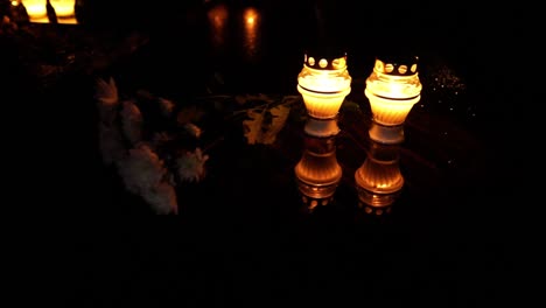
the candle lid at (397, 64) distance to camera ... 84.1 centimeters
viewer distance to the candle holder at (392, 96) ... 86.8 centimeters
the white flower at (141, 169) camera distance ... 75.1 centimeters
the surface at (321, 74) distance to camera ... 87.8 centimeters
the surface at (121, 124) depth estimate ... 79.0 centimeters
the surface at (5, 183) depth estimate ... 89.1 centimeters
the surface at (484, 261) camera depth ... 78.9 centimeters
